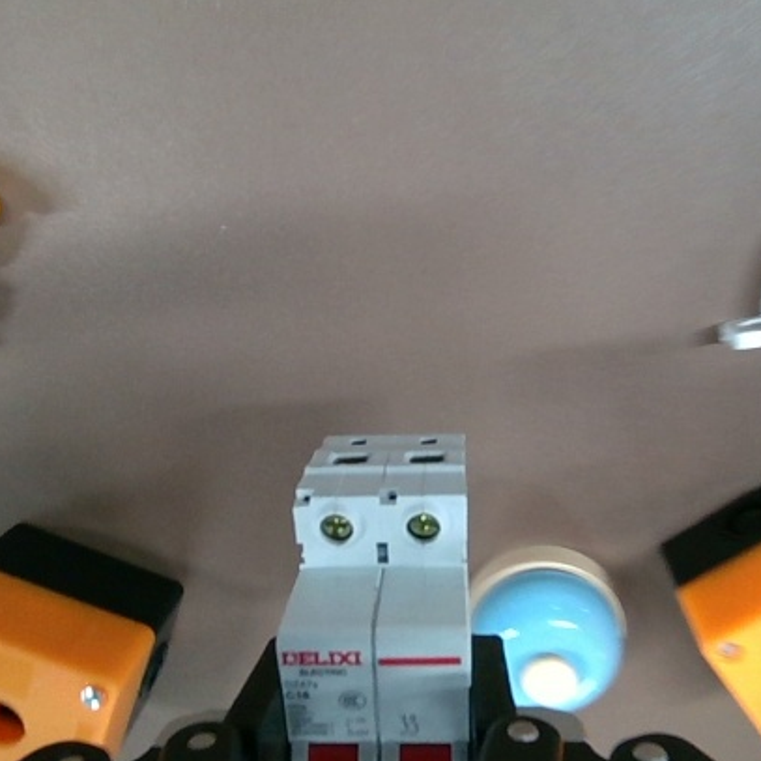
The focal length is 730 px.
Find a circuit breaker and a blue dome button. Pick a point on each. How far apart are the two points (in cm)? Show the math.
Circuit breaker: at (382, 631), depth ≈ 13.3 cm
Blue dome button: at (548, 625), depth ≈ 26.1 cm
Gap in the image plane ≈ 6.3 cm
Depth gap = 26.1 − 13.3 = 12.8 cm
Straight-line distance = √(gap in the image plane² + depth gap²) = √(6.3² + 12.8²) = 14.3 cm
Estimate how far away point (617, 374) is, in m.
0.26
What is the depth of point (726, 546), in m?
0.26
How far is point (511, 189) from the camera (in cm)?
24.5
